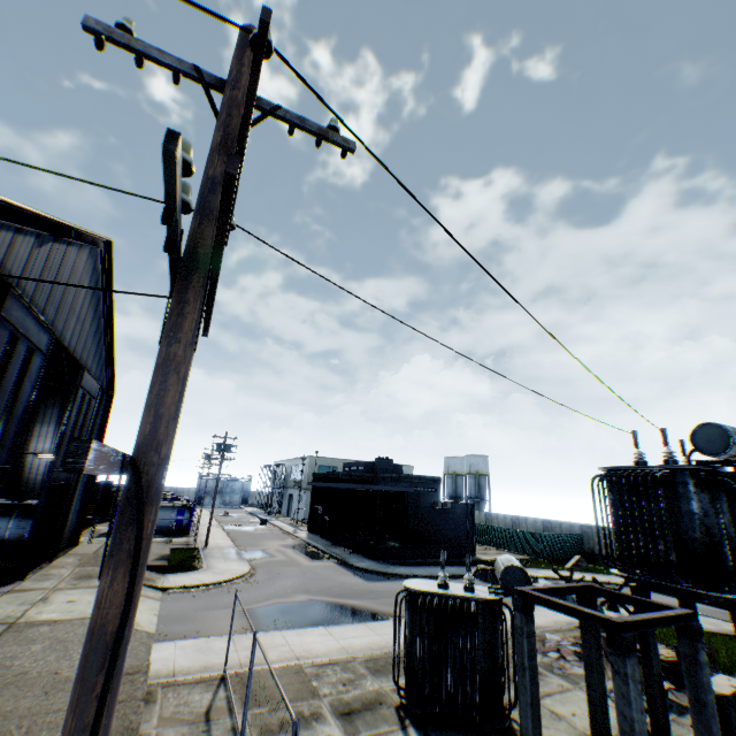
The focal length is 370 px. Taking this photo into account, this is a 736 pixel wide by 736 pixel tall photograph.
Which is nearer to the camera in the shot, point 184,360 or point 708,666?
point 184,360

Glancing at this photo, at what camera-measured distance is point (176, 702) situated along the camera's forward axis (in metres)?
9.65

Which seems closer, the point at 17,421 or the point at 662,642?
the point at 17,421

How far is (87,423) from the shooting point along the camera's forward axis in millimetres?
23031

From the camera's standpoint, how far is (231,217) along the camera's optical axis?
12.0ft

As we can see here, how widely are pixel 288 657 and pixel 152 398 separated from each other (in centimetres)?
1413

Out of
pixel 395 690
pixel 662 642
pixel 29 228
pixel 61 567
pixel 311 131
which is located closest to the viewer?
pixel 311 131

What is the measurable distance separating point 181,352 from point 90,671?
68.3 inches

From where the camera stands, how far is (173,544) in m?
30.8

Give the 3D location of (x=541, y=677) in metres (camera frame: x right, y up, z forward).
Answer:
(5.74, -10.27, 12.20)

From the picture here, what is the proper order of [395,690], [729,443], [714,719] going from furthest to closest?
[395,690], [729,443], [714,719]

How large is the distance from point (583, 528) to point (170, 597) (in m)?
39.9

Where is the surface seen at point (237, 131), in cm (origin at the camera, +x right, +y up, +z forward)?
(-109, 197, 306)

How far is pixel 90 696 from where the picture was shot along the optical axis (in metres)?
1.83

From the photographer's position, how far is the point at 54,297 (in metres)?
15.1

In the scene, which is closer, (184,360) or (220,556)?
(184,360)

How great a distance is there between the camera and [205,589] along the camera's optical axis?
20281 mm

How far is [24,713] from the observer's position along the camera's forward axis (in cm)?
803

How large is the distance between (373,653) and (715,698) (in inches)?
392

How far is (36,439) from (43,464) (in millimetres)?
1770

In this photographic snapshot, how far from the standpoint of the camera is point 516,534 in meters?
39.8

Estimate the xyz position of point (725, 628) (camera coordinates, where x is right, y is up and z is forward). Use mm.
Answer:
(17981, -13117, 18531)

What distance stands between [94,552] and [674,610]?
30505 millimetres
